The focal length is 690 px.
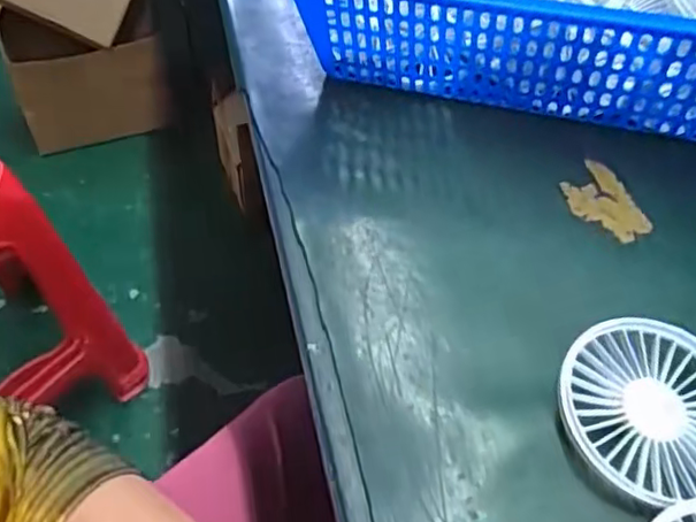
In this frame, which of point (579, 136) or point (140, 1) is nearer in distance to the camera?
point (579, 136)

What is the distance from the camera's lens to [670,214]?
449mm

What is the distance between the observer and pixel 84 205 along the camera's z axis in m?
1.40

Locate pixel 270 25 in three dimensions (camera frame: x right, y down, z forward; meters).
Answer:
(-0.068, -0.207, 0.588)

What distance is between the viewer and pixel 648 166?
479 mm

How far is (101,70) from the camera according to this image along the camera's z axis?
135.0cm

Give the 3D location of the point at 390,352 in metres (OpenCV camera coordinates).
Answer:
(0.022, 0.049, 0.388)

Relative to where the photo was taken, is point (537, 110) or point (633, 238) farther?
point (537, 110)

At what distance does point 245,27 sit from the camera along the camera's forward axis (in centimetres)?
58.7

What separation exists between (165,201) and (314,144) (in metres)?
1.02

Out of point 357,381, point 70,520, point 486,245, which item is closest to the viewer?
point 70,520

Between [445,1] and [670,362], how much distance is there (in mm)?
240

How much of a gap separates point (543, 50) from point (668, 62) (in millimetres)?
74

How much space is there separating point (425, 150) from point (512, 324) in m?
0.14

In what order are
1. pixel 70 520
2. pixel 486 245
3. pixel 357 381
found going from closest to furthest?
1. pixel 70 520
2. pixel 357 381
3. pixel 486 245

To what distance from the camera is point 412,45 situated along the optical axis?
484 mm

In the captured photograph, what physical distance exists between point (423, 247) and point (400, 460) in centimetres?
13.2

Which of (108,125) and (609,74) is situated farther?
(108,125)

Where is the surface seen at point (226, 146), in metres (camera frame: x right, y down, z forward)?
(-0.242, -0.227, 1.343)

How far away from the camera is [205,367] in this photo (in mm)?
1201

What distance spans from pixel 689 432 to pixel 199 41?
1.20 metres

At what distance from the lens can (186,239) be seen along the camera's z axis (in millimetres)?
1396

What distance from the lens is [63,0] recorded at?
1300 millimetres
